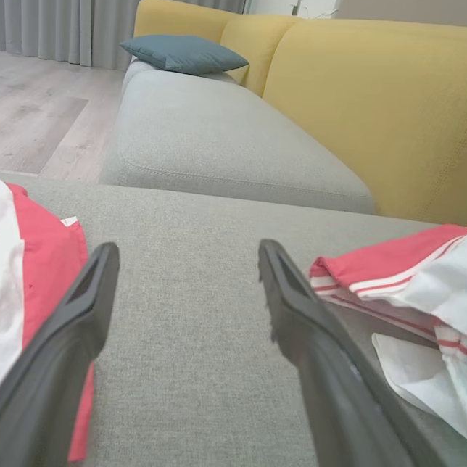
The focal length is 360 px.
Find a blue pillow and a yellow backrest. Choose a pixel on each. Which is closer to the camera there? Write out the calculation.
Blue pillow: at (188, 54), depth ~ 159.7 cm
Yellow backrest: at (455, 110), depth ~ 61.5 cm
Compare the depths: 61.5 < 159.7
Closer: yellow backrest
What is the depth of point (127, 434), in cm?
19.2
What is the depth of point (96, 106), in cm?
217.4
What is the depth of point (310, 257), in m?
0.362
